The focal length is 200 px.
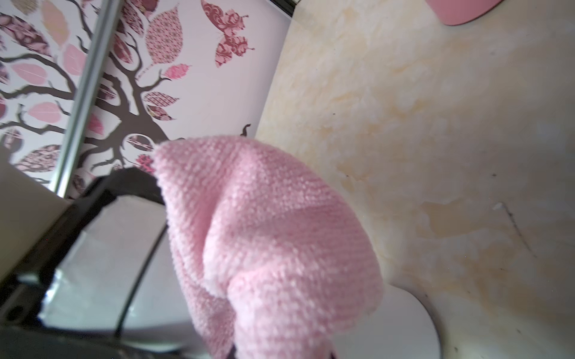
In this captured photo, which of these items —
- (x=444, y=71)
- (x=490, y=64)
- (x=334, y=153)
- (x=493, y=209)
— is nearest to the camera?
(x=493, y=209)

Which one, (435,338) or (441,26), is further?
(441,26)

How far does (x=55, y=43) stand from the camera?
0.477 m

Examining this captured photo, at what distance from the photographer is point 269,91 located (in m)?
0.654

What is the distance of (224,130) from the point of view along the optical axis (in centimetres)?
67.8

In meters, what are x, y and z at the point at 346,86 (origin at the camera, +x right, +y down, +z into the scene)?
(0.106, -0.130, 0.324)

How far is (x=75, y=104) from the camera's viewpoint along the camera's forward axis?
485mm

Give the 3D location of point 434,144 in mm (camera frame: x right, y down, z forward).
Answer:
(146, -25, 189)

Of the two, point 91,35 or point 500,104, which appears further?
point 91,35

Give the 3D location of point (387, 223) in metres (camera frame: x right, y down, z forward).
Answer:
(0.110, 0.048, 0.207)

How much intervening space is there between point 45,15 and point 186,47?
297 mm

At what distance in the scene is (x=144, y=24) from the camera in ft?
1.793

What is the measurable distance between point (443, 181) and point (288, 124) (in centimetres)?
33.7

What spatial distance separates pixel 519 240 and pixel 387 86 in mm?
189

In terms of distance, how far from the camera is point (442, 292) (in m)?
0.156

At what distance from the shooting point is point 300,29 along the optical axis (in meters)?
0.558

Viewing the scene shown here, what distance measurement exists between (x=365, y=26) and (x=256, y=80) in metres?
0.443

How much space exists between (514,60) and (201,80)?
663mm

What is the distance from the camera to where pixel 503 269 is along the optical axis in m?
0.133

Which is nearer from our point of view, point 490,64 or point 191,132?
point 490,64

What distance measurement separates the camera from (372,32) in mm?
305

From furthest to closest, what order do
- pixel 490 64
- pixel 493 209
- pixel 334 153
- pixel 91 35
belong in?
pixel 91 35
pixel 334 153
pixel 490 64
pixel 493 209

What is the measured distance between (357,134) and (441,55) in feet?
0.367
